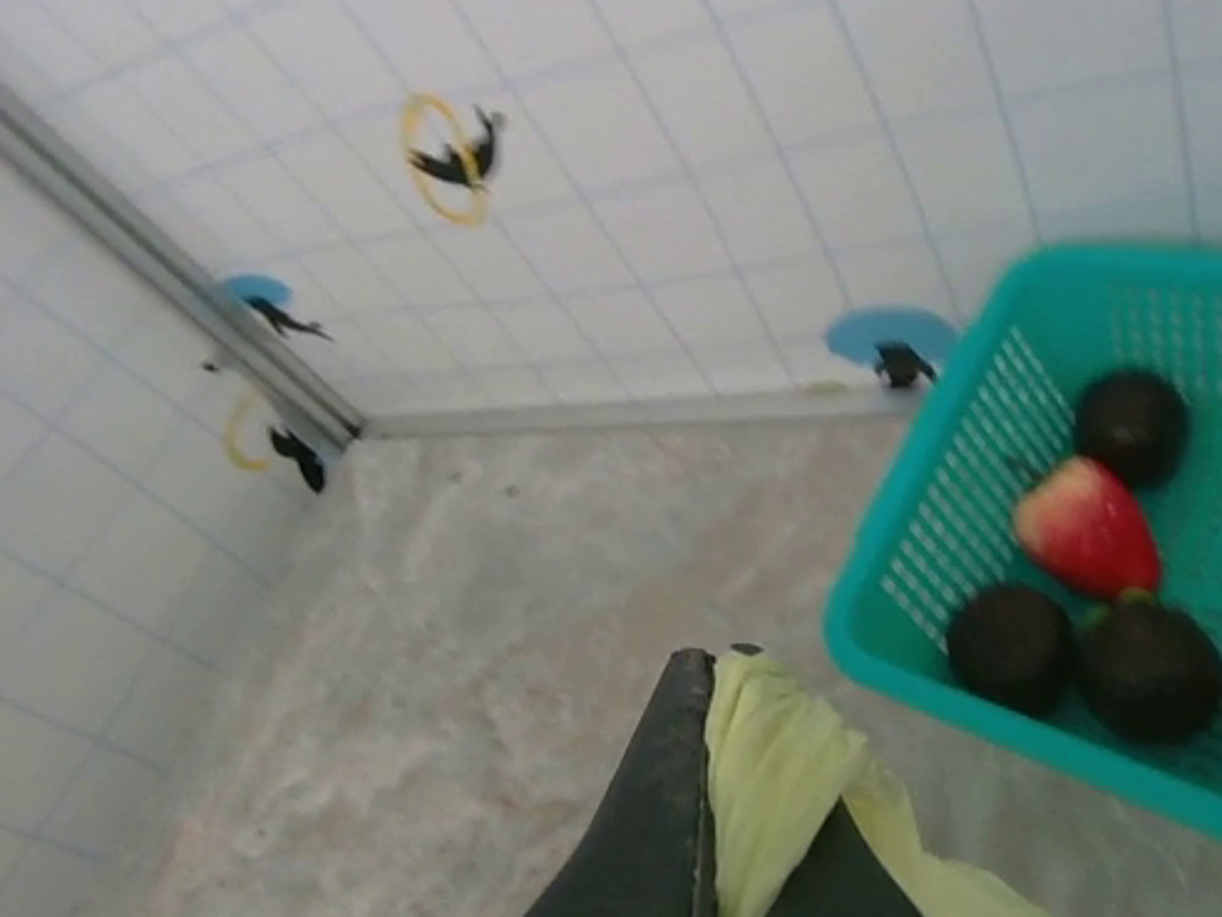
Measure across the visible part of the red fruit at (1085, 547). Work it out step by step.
True span ≈ 5.4 cm
Endpoints: (1057, 576), (1134, 498)
Span in pixels = √((1134 - 1057)² + (576 - 498)²) = 110 px
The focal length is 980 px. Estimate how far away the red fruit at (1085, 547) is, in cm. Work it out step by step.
Depth = focal length · true span / span in pixels = 980 · 5.4 / 110 = 48.1 cm
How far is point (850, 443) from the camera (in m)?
0.641
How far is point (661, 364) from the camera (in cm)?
74.6
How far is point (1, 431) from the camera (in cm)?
71.3
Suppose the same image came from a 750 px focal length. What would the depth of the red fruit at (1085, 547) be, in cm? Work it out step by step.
Depth = focal length · true span / span in pixels = 750 · 5.4 / 110 = 36.8 cm
